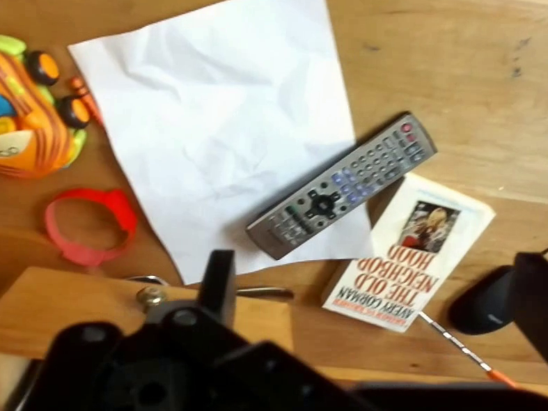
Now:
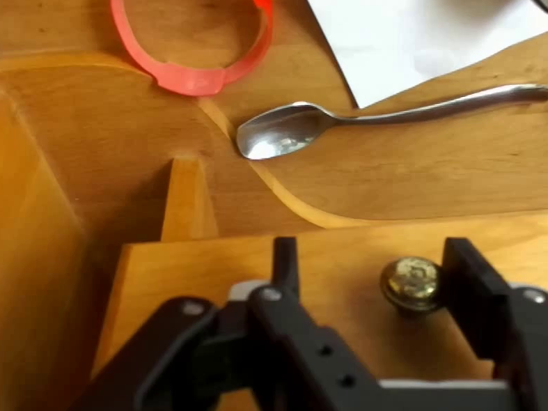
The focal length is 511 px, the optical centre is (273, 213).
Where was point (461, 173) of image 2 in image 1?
hidden
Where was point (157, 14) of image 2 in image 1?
[71, 218]
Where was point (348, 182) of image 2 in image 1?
hidden
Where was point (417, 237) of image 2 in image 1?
hidden
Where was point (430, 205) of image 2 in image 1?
hidden
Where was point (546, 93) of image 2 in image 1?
[292, 294]
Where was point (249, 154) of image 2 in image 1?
hidden
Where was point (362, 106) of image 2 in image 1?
[186, 283]
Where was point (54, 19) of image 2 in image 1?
[12, 210]
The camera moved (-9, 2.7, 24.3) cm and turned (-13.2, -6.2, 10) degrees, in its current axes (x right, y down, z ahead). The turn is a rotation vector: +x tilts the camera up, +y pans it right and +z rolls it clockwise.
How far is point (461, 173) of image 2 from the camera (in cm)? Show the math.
Match in image 1: hidden, so can't triangulate
Estimated depth ≈ 39.1 cm
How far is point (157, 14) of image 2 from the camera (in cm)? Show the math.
Match in image 1: (71, 218)
Lens distortion: small
Without the rotation = (71, 218) rotated by (13.2, 6.2, -10) degrees = (123, 131)
Disparity in y = 131 − 14 = 117 px
Pixels from centre = 131 − 213 = -82 px
Depth = (focal length × move down − pixels from centre × move ahead) ÷ disparity = (511 × 2.7 − (-82) × 24.3) ÷ 117 = (1379.7 − (-1992.6)) ÷ 117 = 3372.3 ÷ 117 = 28.8 cm
